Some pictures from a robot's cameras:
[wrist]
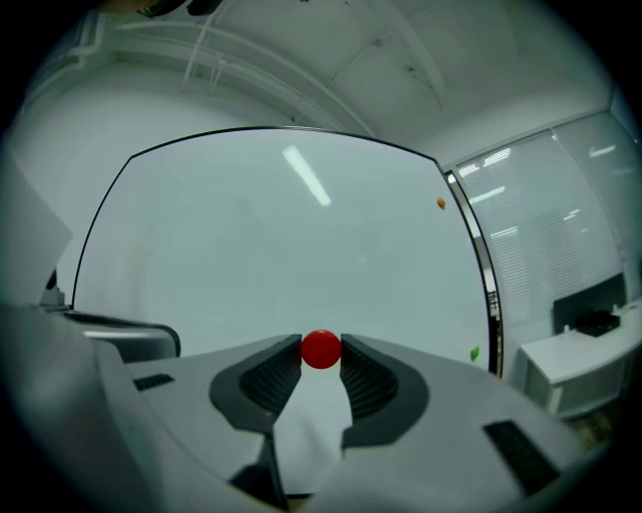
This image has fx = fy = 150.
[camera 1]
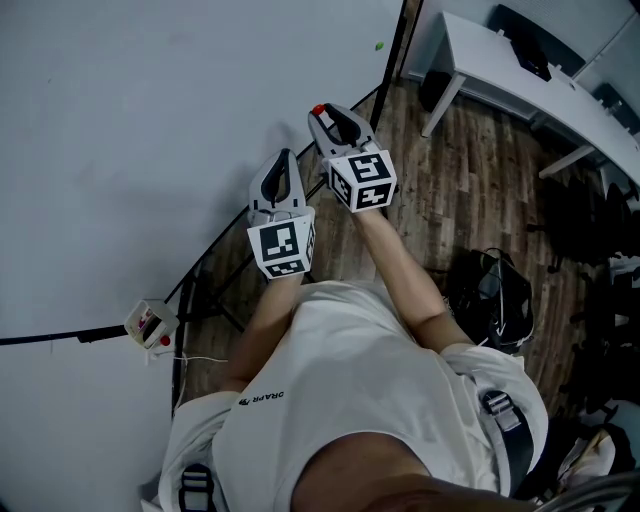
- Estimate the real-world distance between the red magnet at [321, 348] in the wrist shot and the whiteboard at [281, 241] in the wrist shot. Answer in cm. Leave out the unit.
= 18.7
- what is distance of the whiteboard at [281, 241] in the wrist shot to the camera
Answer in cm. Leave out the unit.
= 24.6
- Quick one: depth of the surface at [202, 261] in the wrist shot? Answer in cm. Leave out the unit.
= 21.4
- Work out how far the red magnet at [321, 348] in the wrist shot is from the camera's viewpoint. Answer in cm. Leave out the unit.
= 9.8
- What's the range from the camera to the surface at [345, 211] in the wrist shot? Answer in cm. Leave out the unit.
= 28.6
